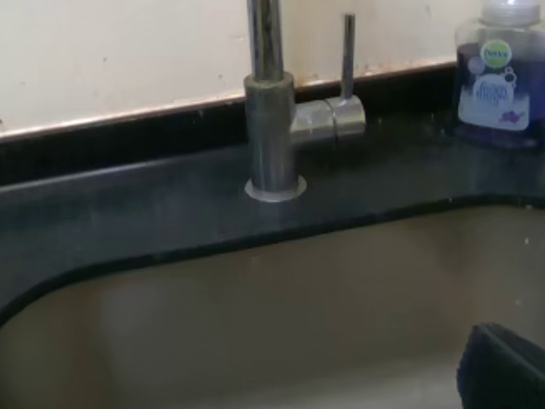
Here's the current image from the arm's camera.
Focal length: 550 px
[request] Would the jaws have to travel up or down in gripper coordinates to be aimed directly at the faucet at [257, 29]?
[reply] down
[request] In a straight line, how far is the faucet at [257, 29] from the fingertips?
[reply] 12.7 in
